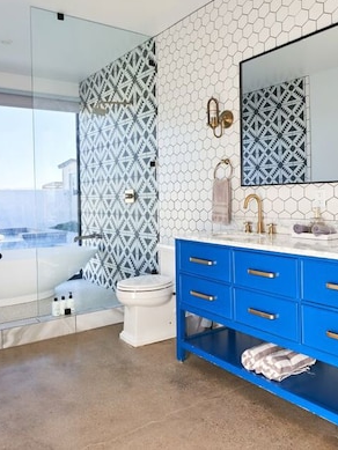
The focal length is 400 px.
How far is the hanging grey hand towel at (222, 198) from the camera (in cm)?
302.0
